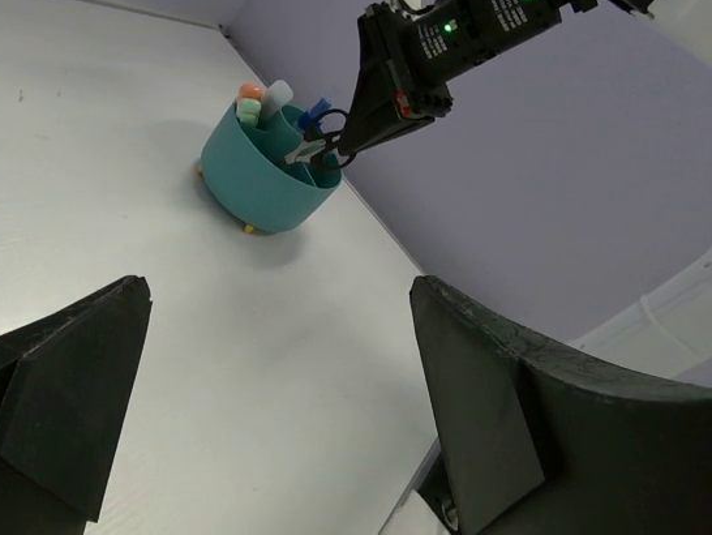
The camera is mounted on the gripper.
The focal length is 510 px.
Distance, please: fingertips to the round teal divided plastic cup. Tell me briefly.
About 38 cm straight-line.
